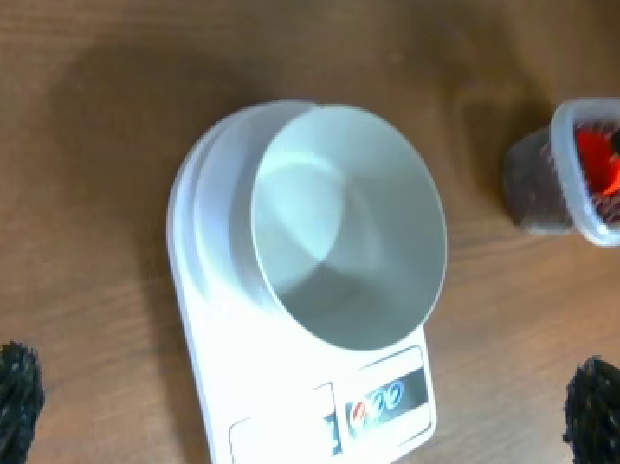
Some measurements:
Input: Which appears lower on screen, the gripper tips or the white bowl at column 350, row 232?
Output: The gripper tips.
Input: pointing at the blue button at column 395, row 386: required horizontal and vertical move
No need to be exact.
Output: 5 centimeters to the right; 19 centimeters down.
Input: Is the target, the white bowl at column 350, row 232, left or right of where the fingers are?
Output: Right.
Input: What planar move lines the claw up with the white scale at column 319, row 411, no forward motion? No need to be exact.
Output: 0 centimeters to the right; 17 centimeters down.
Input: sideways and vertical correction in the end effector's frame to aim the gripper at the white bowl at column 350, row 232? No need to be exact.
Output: 2 centimeters to the right; 9 centimeters down.
